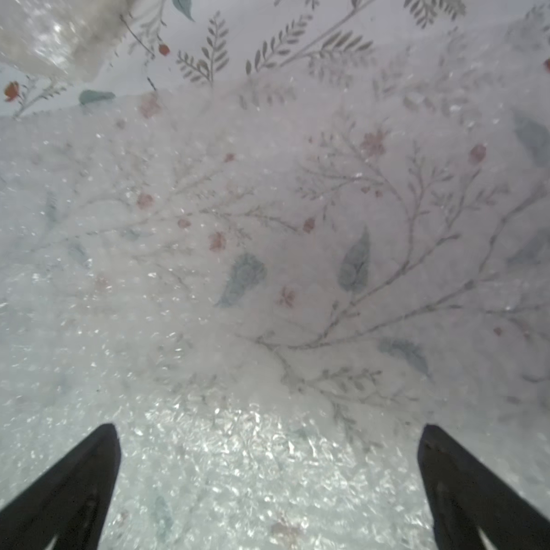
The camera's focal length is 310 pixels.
* **the bubble wrap sheet at pixel [234, 272] offset from the fingertips along pointing direction (centimetres):** 8.9
* **left-right and up-down from the tool axis to the bubble wrap sheet at pixel [234, 272] (centimetres; count right and down as positive):** (-2.1, -1.1)
